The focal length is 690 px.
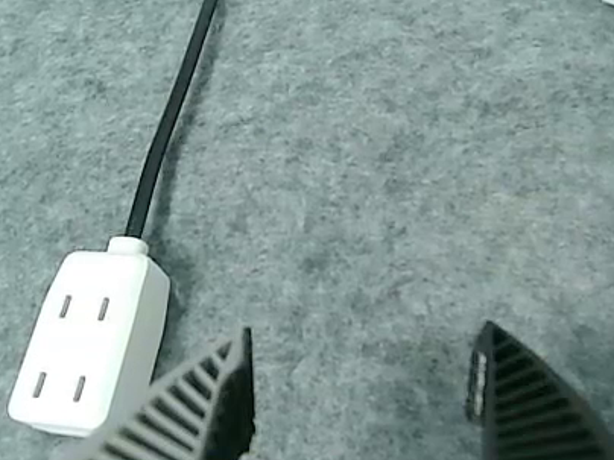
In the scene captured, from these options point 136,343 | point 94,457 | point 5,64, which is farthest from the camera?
point 5,64

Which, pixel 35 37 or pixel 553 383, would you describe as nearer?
pixel 553 383

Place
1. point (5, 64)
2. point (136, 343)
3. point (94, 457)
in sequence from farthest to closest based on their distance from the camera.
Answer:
point (5, 64), point (136, 343), point (94, 457)

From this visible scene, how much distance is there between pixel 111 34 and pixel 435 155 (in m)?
0.122

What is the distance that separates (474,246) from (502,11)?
0.079 meters

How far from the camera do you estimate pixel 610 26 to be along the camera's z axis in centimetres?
19.7

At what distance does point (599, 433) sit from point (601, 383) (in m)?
0.064

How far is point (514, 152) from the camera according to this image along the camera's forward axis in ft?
0.606

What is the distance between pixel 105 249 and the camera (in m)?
0.198

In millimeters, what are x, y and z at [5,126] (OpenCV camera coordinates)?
(-99, -34, 227)

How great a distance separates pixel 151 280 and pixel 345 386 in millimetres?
56

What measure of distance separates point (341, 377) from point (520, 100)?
9.2cm

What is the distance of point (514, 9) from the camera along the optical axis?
20.6 centimetres

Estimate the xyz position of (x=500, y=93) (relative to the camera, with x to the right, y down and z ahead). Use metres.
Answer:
(0.055, -0.039, 0.194)

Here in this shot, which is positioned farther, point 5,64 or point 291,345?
point 5,64

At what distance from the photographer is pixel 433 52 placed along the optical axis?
20.6 centimetres

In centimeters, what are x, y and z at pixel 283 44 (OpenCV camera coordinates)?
(-0.8, -5.9, 21.9)

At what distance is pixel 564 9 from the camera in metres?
0.203

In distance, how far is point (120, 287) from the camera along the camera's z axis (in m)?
0.174

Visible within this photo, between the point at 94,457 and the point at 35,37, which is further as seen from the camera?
the point at 35,37

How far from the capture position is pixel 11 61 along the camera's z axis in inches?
9.46

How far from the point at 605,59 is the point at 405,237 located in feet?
0.253

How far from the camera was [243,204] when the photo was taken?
0.640 ft
